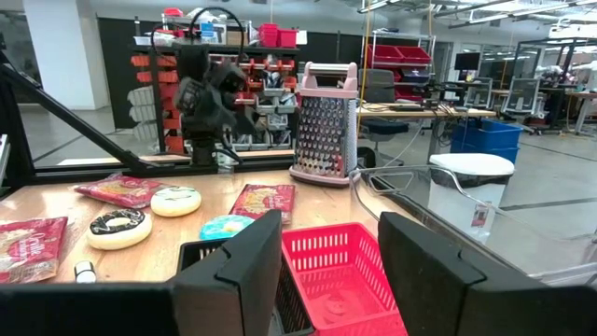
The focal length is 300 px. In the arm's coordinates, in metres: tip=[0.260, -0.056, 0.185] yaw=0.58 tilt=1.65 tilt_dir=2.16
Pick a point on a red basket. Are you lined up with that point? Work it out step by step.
Red basket: pixel (332, 256)
Going straight down, the gripper lands: below the image
Gap right in the image ≈ 0.034 m
Gap up in the image ≈ 0.240 m
Image right, in the arm's axes = (cos(yaw), sin(yaw)) = (cos(0.58), sin(0.58)) = (0.836, 0.548)
Image up, in the arm's axes = (-sin(yaw), cos(yaw)) = (-0.548, 0.836)
Move = gap right × image right + gap up × image up = 0.034 × (0.836, 0.548) + 0.240 × (-0.548, 0.836) = (-0.103, 0.219) m
Goal = tip + move = (0.260, -0.056) + (-0.103, 0.219) = (0.157, 0.163) m
Distance to move = √((-0.103)² + 0.219²) = 0.242 m
Lined up (within 0.02 m)? 0.242 ≥ 0.02, so no
